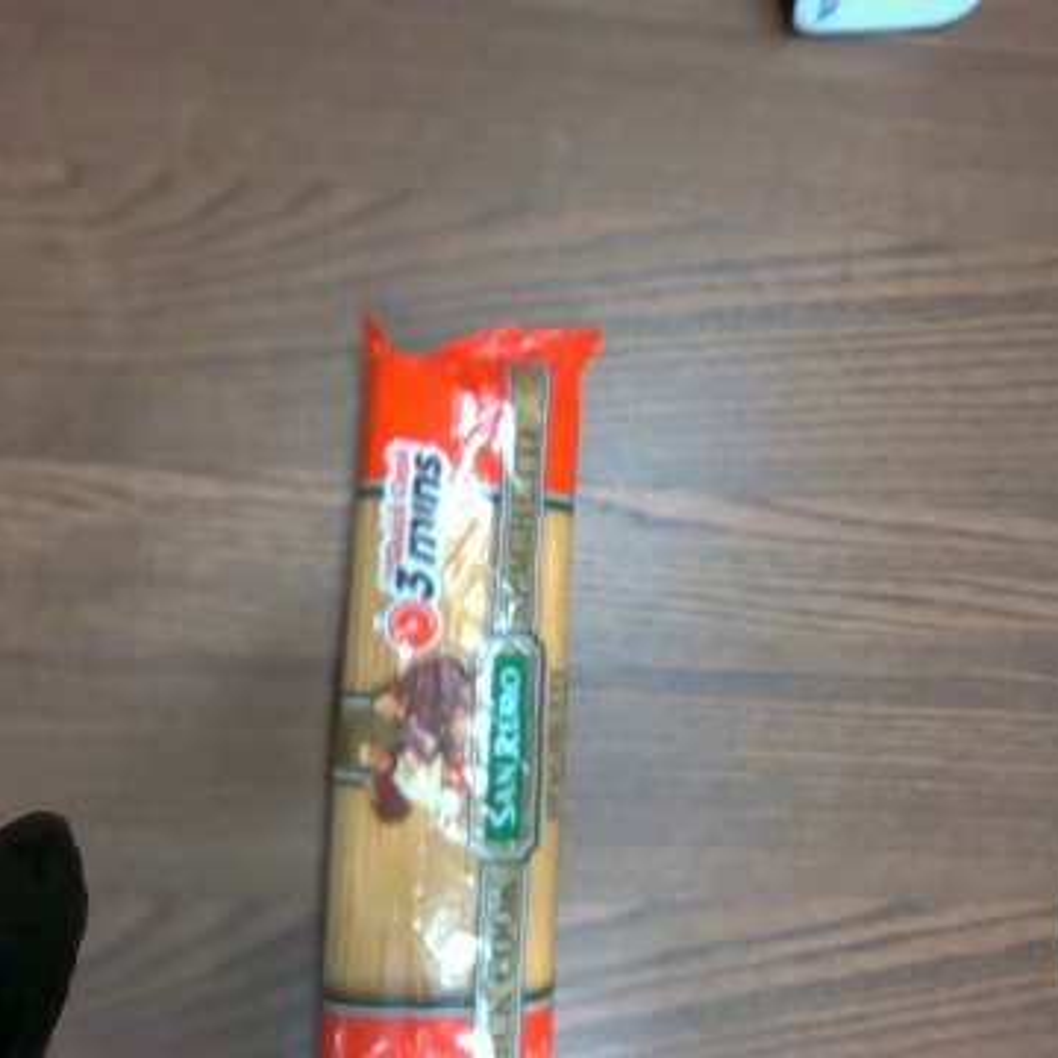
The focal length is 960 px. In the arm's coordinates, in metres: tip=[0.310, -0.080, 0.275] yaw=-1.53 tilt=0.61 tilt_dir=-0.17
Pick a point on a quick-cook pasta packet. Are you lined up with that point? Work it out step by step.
Quick-cook pasta packet: pixel (451, 721)
Where the gripper would land, going straight down: (454, 718)
Offset right in the picture ≈ -0.001 m
Offset up in the picture ≈ -0.001 m
Picture right, in the arm's axes = (cos(yaw), sin(yaw)) = (cos(-1.53), sin(-1.53)) = (0.041, -0.999)
Picture up, in the arm's axes = (-sin(yaw), cos(yaw)) = (0.999, 0.041)
Move = offset right × picture right + offset up × picture up = -0.001 × (0.041, -0.999) + (-0.001) × (0.999, 0.041) = (-0.001, 0.001) m
Goal = tip + move = (0.310, -0.080) + (-0.001, 0.001) = (0.309, -0.079) m
Distance to move = √((-0.001)² + 0.001²) = 0.001 m
Lined up (within 0.02 m)? 0.001 < 0.02, so yes
